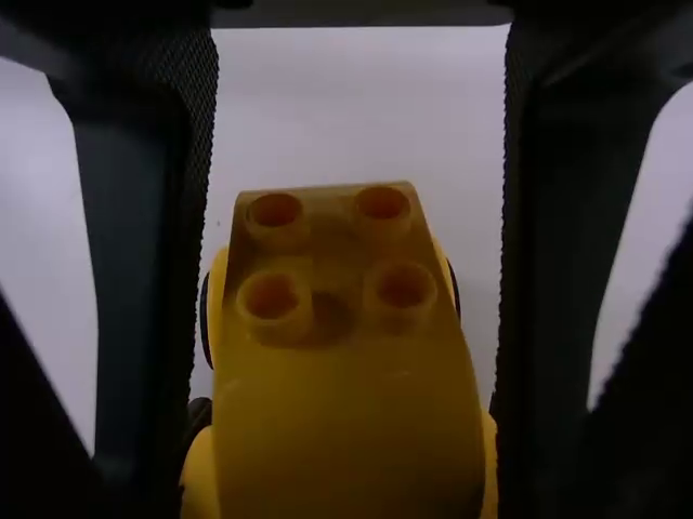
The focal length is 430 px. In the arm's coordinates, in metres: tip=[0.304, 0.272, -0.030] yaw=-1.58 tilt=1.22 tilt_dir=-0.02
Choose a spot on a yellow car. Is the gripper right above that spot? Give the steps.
Yellow car: pixel (347, 401)
Spot straight below the gripper: (350, 419)
Offset right in the picture ≈ -0.001 m
Offset up in the picture ≈ -0.014 m (measured parallel to the ground, though from here the point appears above the landing spot)
Picture right, in the arm's axes = (cos(yaw), sin(yaw)) = (cos(-1.58), sin(-1.58)) = (-0.009, -1.000)
Picture up, in the arm's axes = (-sin(yaw), cos(yaw)) = (1.000, -0.009)
Move = offset right * picture right + offset up * picture up = -0.001 * (-0.009, -1.000) + (-0.014) * (1.000, -0.009) = (-0.014, 0.001) m
Goal = tip + move = (0.304, 0.272) + (-0.014, 0.001) = (0.290, 0.273) m
Length of the move = sqrt((-0.014)^2 + 0.001^2) = 0.014 m
Lined up (within 0.02 m)? 0.014 < 0.02, so yes
